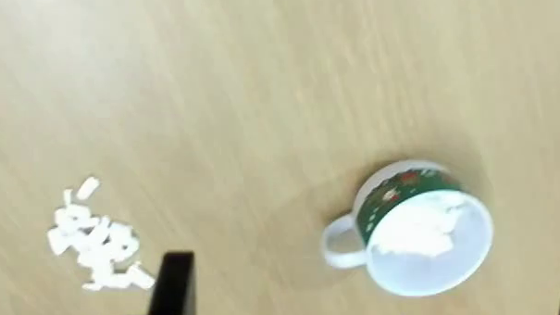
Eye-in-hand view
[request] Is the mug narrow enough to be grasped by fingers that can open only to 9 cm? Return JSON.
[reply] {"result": false}
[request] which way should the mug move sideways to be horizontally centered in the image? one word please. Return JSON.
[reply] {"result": "left"}
